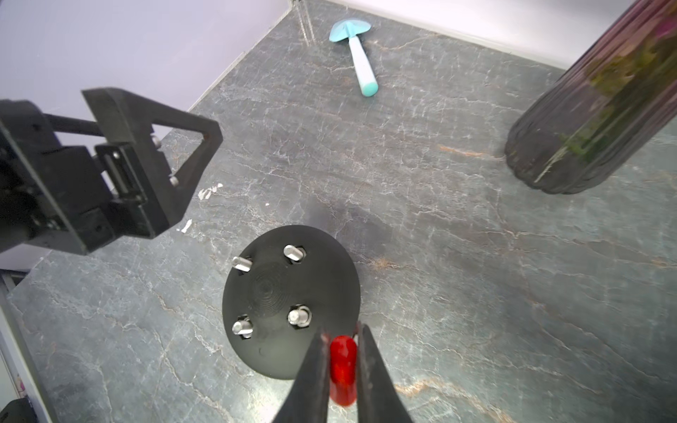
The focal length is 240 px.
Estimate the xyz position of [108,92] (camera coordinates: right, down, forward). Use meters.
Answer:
(-0.103, -0.047, 0.106)

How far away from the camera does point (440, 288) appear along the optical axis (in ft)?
0.827

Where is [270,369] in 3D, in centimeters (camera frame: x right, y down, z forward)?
(-4.7, 10.3, 16.0)

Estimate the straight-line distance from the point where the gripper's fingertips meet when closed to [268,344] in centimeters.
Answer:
8.7

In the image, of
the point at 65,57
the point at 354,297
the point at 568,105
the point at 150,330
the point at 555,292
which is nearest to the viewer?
the point at 354,297

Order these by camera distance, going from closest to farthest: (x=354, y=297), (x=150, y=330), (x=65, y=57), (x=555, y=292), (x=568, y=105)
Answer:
(x=354, y=297), (x=568, y=105), (x=555, y=292), (x=150, y=330), (x=65, y=57)

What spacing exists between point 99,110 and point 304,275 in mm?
136

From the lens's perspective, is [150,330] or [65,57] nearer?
[150,330]

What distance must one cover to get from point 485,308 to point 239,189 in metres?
0.329

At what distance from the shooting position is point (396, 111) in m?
0.347

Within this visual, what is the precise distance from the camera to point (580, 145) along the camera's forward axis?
8.49 inches

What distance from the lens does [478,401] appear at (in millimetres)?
213

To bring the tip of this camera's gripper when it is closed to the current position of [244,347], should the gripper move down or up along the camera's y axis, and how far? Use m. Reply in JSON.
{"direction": "down", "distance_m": 0.041}

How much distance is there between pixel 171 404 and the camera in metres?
0.253

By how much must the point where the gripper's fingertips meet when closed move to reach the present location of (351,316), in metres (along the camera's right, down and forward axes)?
(0.009, 0.028, 0.087)

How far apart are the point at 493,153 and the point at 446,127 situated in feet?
0.216

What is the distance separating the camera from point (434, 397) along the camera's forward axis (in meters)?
0.219

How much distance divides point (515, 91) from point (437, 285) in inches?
10.81

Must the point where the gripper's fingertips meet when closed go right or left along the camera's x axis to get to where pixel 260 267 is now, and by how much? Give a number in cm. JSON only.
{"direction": "left", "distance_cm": 5.8}

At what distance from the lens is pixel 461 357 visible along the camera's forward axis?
0.227 m

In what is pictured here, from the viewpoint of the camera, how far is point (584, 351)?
0.703ft

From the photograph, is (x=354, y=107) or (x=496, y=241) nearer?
(x=496, y=241)

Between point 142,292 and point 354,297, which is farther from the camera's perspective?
point 142,292

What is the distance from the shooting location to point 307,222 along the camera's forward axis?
305 mm

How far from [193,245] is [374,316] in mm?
250

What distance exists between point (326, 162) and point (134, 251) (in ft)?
0.960

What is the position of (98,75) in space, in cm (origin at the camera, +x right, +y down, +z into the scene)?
(-35.0, -17.6, 34.3)
